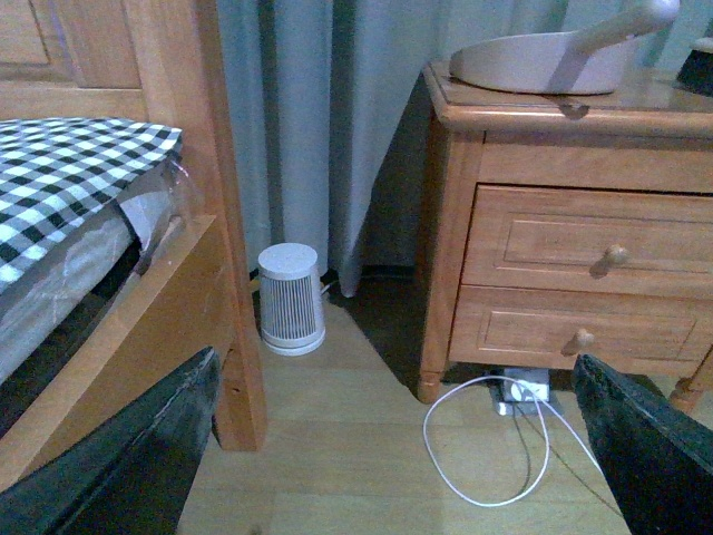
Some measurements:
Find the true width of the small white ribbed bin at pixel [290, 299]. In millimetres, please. I'd put it at 123 mm.
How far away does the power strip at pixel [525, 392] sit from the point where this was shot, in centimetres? Its depth is about 79.3 cm.
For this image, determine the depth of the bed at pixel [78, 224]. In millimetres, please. Roughly 287 mm.
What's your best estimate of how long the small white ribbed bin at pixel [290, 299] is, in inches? About 9.3 in, I think.
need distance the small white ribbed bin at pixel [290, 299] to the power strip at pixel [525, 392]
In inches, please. Roughly 18.4 in.
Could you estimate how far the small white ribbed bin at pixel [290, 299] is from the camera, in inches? It's roughly 34.1 in from the lens.
